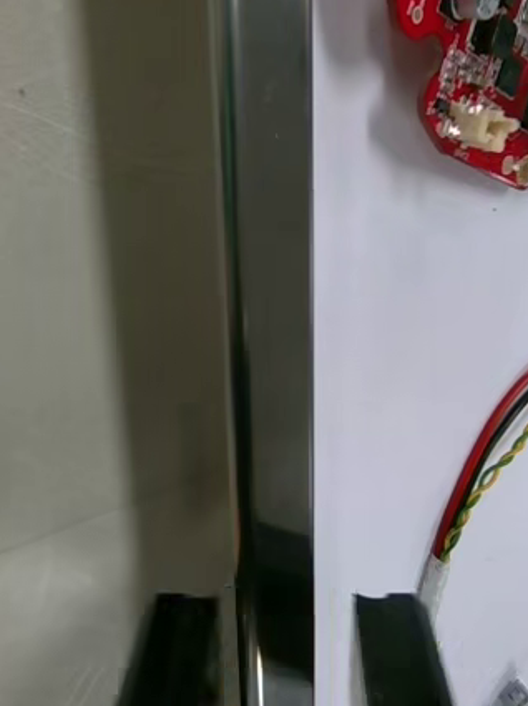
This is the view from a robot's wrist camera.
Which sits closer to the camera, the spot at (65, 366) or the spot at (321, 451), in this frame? The spot at (65, 366).
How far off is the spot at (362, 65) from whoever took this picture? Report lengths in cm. 10.9 cm.
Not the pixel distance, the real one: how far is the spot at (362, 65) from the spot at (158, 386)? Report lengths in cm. 6.5 cm.
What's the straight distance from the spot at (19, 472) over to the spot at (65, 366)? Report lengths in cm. 1.8 cm.
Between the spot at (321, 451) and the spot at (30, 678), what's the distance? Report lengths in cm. 6.3 cm.
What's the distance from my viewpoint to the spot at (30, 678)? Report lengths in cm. 11.5 cm.
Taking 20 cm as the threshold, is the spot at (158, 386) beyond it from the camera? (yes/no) No.
